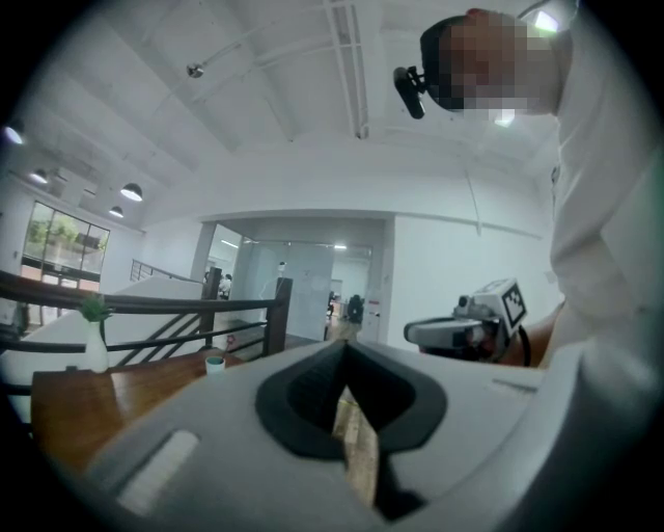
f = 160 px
How much distance separates the camera from pixel (299, 338) in m?
3.48 meters
What is the distance between the camera and pixel (270, 195) in m?
2.07 meters
From the camera, how far is pixel (261, 175) in m?
2.20 meters
nearer the camera? pixel (446, 213) or pixel (255, 197)
pixel (446, 213)
